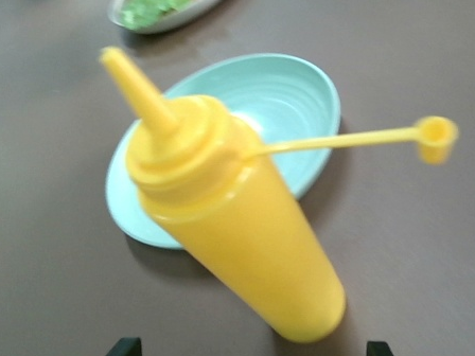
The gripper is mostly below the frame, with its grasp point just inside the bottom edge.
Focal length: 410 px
Comparing distances from the fingertips to the plate seen at (280, 94) and to the yellow bottle, the shorter one belongs to the yellow bottle.
